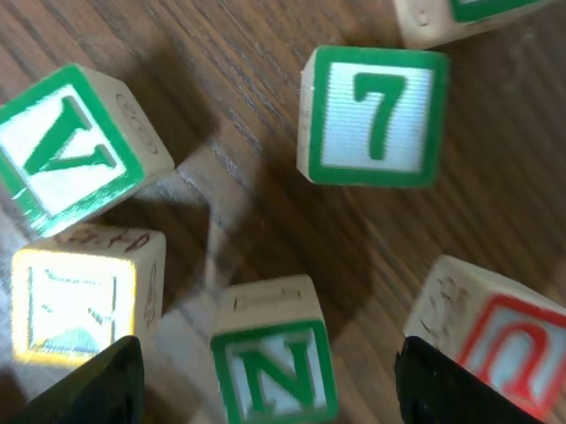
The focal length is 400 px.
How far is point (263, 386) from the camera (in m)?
0.101
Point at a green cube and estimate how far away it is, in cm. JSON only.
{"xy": [374, 89], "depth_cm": 8.7}
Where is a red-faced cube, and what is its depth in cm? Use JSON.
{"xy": [510, 335], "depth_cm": 9.9}
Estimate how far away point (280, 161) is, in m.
0.120
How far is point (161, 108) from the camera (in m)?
0.117
